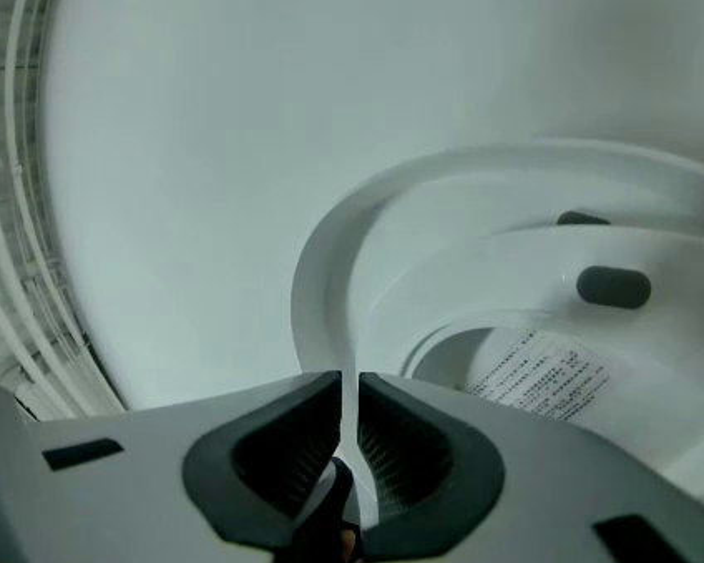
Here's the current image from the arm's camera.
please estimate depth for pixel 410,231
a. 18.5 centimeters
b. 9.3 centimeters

a. 18.5 centimeters

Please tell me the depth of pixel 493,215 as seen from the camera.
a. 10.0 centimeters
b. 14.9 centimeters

b. 14.9 centimeters

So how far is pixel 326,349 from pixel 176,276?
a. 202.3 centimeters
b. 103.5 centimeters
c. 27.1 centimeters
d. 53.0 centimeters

c. 27.1 centimeters

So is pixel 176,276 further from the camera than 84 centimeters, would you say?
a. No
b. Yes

a. No

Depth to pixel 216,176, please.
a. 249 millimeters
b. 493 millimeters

a. 249 millimeters

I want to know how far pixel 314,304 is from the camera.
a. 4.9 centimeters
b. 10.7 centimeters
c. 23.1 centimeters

c. 23.1 centimeters

